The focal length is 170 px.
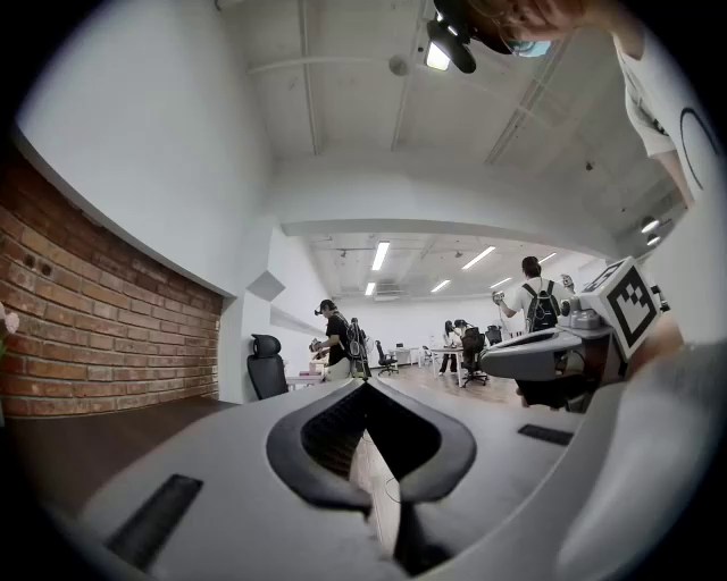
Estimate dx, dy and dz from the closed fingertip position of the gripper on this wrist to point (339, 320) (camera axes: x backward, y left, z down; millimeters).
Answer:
(-1803, 286, 285)

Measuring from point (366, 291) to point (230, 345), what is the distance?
479.8 cm

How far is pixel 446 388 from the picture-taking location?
9.979 feet

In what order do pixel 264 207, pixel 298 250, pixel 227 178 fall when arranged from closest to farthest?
1. pixel 227 178
2. pixel 264 207
3. pixel 298 250

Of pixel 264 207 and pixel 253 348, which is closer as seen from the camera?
pixel 253 348

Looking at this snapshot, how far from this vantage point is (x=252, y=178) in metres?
1.23

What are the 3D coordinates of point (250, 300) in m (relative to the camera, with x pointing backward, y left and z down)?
(-1.210, 0.891, 0.074)

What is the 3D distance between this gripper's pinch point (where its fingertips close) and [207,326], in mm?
1346

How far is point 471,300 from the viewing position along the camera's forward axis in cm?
583.9

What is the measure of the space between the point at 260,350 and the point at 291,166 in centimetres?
203.2

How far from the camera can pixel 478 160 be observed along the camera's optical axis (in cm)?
192.9

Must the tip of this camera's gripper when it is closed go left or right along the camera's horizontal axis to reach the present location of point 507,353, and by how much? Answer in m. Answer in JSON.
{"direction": "right", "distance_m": 0.119}

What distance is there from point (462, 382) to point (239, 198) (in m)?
4.55

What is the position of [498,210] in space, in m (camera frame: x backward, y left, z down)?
(-1.732, -1.704, -1.022)

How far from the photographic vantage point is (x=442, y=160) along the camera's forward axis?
189.2 centimetres

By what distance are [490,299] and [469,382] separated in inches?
166.27

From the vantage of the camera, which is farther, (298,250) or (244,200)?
(298,250)

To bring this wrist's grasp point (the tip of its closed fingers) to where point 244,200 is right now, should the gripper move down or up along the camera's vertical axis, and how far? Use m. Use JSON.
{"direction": "up", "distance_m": 0.808}

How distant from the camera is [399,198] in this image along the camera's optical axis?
64.46 inches

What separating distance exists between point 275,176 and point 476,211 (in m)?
2.38

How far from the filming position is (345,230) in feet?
5.55

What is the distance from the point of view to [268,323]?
58.20 inches

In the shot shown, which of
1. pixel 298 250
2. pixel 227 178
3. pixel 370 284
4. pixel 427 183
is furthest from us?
pixel 370 284

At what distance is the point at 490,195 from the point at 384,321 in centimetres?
454.6

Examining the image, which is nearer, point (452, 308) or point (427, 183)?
point (427, 183)

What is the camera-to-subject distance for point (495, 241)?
3365 mm

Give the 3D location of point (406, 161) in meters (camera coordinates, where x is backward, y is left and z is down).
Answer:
(-1.818, -0.530, -1.619)
